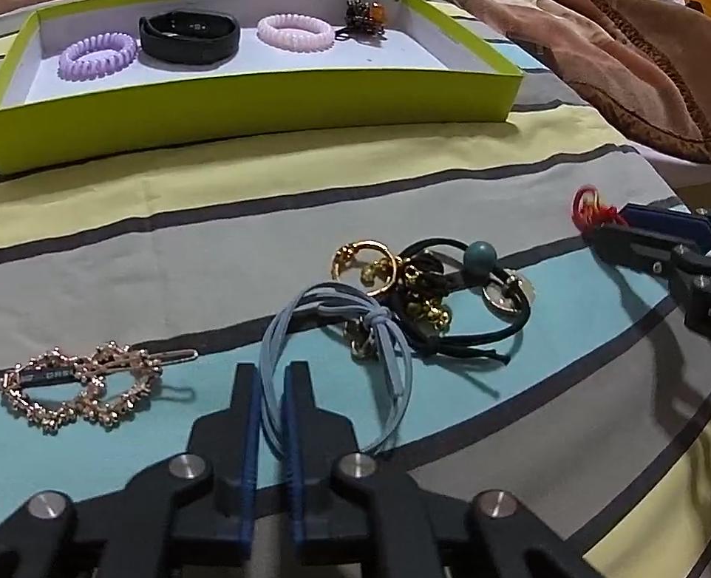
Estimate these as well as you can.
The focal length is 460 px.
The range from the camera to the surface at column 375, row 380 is 0.135 m.
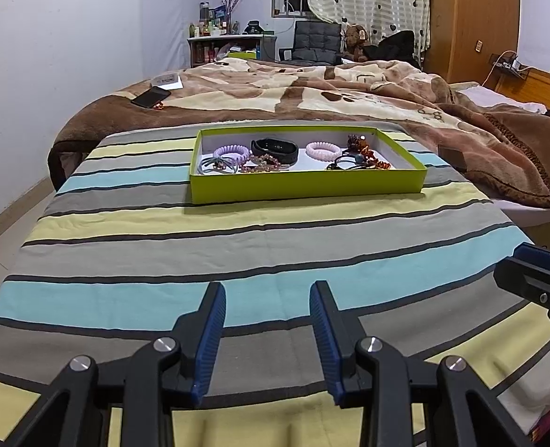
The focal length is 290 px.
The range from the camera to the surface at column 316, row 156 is 0.385 m.
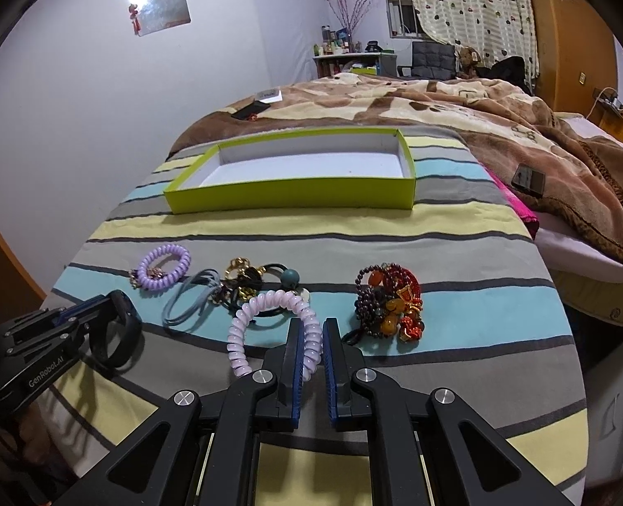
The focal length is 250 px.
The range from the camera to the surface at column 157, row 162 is 1.333 m.
